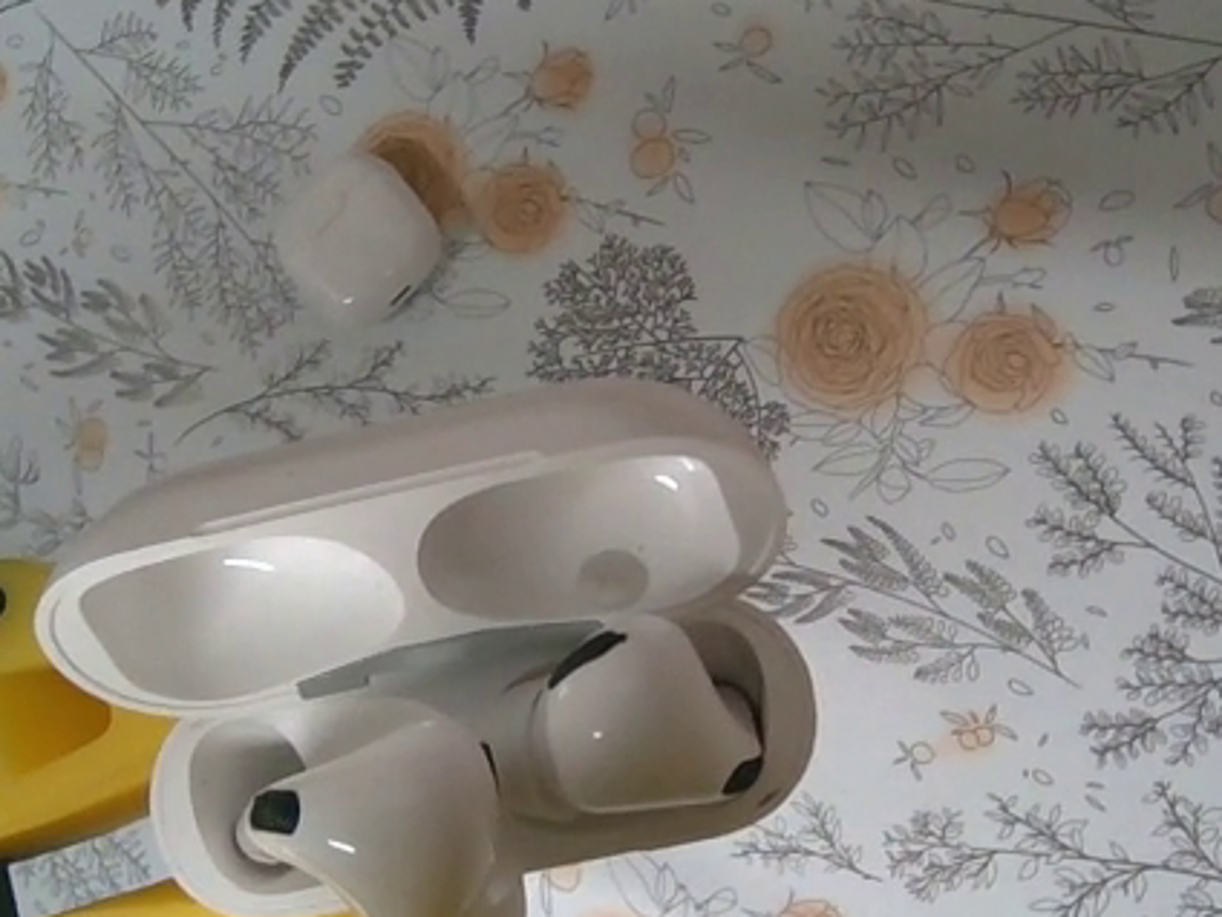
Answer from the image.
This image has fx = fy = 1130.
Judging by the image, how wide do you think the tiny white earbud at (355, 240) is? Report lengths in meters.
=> 0.046m.
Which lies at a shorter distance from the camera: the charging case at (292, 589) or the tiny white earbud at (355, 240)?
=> The charging case.
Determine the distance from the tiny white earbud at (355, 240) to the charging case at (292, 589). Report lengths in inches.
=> 10.4in.
